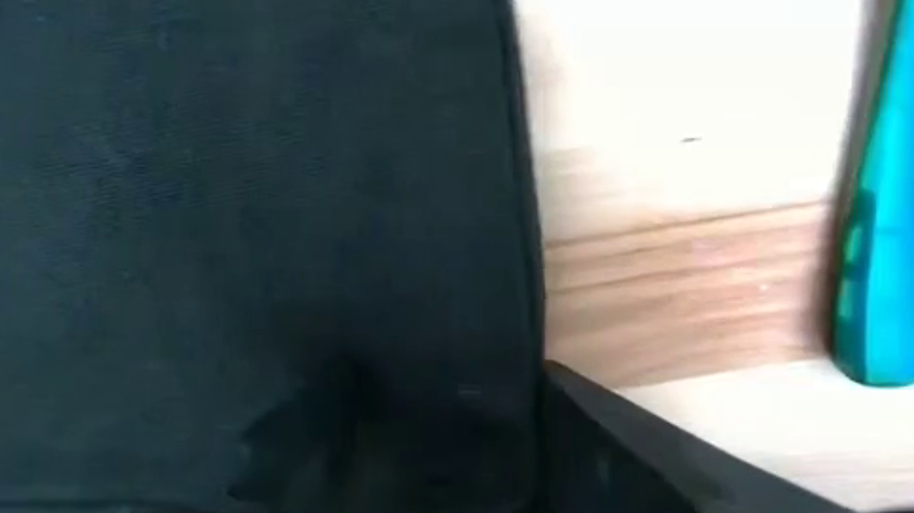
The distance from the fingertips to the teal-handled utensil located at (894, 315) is 7.2 cm.
